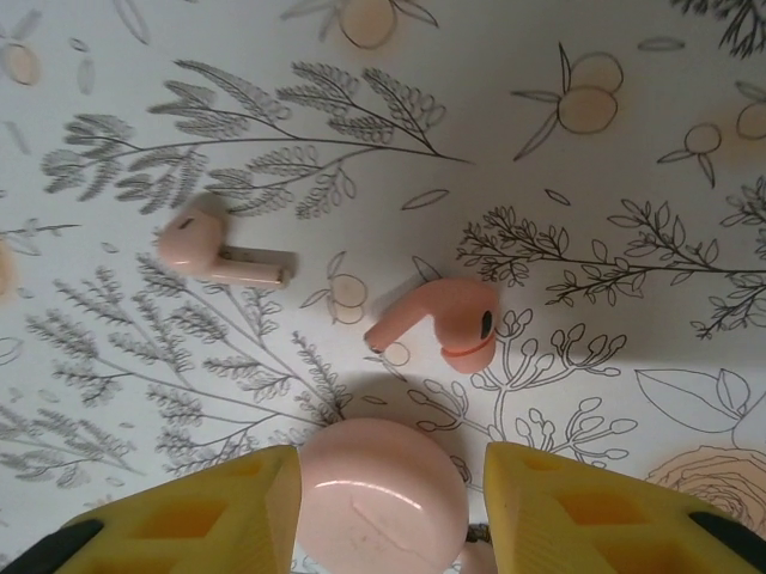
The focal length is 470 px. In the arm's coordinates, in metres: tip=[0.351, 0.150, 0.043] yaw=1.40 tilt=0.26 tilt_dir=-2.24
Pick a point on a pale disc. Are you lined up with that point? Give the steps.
Pale disc: pixel (378, 504)
Where the gripper would land: (417, 387)
Error right in the image ≈ -0.006 m
Error up in the image ≈ -0.021 m
Image right, in the arm's axes = (cos(yaw), sin(yaw)) = (cos(1.40), sin(1.40)) = (0.170, 0.985)
Image up, in the arm's axes = (-sin(yaw), cos(yaw)) = (-0.985, 0.170)
Move = error right * image right + error up * image up = -0.006 * (0.170, 0.985) + (-0.021) * (-0.985, 0.170) = (0.020, -0.009) m
New position = tip + move = (0.351, 0.150) + (0.020, -0.009) = (0.371, 0.141) m
Distance to move = sqrt(0.020^2 + (-0.009)^2) = 0.022 m
Lined up (within 0.02 m)? 0.022 >= 0.02, so no
